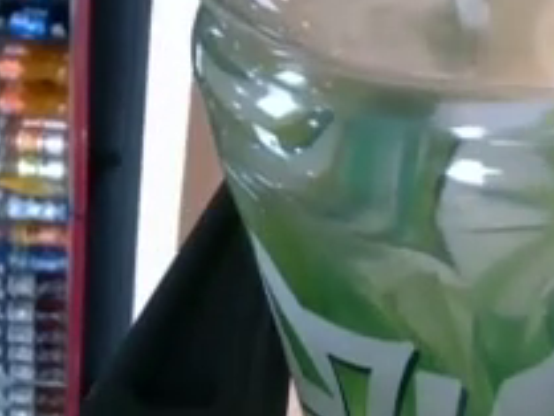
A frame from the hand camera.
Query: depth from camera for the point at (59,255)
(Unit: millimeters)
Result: 1954 millimeters
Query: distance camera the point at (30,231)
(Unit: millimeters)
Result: 1921 millimeters
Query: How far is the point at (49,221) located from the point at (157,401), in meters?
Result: 1.87 meters
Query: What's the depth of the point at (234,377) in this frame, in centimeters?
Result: 9 centimeters
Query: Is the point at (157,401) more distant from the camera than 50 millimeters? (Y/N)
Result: Y
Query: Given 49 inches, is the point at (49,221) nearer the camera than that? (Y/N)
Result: N
